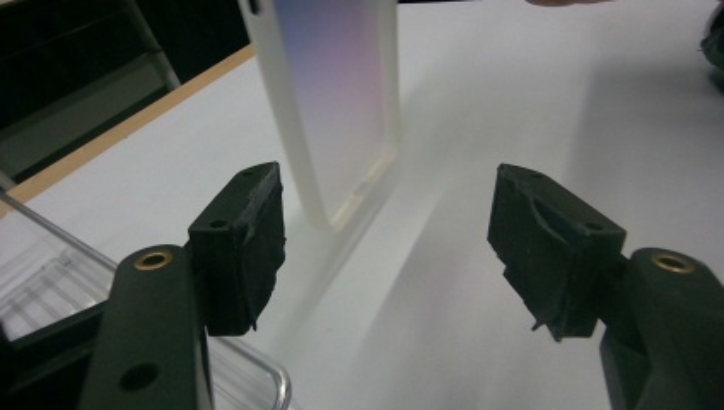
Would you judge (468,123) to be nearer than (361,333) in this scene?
No

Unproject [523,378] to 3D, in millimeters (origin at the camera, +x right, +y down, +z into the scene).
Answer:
(67, 72, 153)

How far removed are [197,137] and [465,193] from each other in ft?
0.874

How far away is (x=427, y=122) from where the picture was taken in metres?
0.310

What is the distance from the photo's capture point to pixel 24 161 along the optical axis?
1.334m

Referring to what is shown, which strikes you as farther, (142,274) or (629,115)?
(629,115)

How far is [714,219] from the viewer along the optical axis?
192 mm

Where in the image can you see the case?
(342, 103)

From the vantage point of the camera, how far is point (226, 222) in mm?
79

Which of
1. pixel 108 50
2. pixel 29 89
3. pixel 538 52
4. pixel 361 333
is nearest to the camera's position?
pixel 361 333

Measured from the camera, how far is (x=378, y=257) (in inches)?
8.41

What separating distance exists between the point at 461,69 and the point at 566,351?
299mm

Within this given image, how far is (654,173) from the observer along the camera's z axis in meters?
0.224

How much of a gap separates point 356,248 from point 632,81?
0.903 feet

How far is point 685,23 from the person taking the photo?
370mm

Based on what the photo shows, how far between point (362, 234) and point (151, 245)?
0.154m

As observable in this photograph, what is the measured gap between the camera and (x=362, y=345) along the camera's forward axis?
175 millimetres

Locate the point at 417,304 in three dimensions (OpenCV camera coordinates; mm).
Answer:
(28, 50, 187)
